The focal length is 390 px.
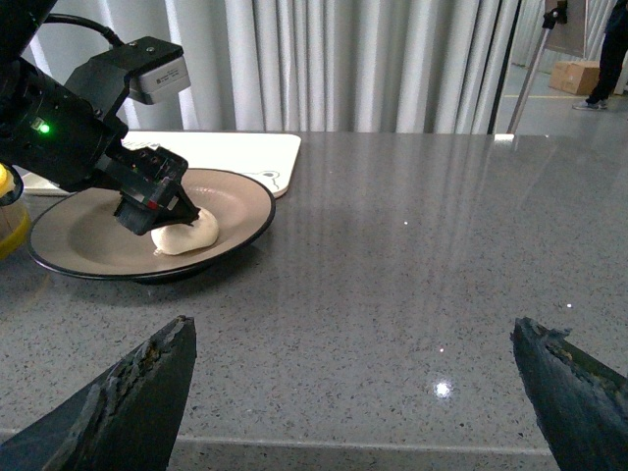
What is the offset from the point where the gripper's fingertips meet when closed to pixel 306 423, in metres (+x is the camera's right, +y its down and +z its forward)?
(-0.013, 0.089, 0.137)

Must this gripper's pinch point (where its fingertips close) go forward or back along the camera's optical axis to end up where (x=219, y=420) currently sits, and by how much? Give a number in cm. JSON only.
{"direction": "forward", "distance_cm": 13.9}

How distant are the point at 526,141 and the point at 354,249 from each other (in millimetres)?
547

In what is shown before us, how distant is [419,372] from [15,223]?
0.435m

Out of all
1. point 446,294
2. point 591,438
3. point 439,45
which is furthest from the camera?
point 439,45

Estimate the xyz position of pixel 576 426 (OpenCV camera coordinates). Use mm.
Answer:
(54, 38, 79)

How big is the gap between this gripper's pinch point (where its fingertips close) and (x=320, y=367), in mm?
187

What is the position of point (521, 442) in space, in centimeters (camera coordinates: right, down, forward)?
(12.1, 11.8, 22.6)

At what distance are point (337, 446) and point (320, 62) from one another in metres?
0.666

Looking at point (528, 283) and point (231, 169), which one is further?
point (231, 169)

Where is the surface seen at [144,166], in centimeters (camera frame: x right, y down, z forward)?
(-12.9, -5.6, 29.5)

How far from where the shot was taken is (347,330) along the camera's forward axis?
0.308 meters

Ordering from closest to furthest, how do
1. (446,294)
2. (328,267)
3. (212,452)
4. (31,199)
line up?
(212,452), (446,294), (328,267), (31,199)

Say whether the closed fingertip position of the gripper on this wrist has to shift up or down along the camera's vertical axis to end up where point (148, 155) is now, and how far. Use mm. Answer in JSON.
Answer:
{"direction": "up", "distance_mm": 88}

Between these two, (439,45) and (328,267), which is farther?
(439,45)

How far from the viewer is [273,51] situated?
2.350ft

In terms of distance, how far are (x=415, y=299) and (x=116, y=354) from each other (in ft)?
0.798

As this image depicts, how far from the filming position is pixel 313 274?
37.5 centimetres

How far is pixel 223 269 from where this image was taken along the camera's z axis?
0.381 meters

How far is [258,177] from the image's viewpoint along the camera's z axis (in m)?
0.575

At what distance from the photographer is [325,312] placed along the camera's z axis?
327mm

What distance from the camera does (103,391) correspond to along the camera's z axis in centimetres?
7.0

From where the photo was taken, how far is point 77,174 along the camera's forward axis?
27.2cm

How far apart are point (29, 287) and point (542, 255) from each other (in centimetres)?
50.2

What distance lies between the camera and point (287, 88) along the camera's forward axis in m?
0.746

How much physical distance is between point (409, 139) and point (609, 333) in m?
0.538
